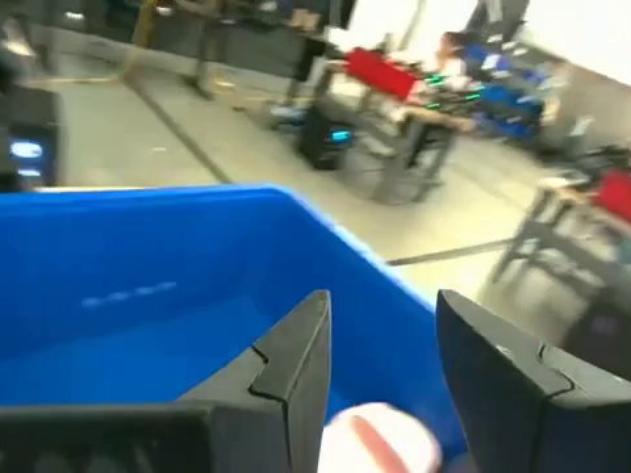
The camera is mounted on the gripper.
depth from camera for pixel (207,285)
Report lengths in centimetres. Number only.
64
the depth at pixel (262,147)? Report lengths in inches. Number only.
147
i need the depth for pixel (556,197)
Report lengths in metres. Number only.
2.72
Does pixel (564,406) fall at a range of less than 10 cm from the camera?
yep
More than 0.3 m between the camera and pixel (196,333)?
yep
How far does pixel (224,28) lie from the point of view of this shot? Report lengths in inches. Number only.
188
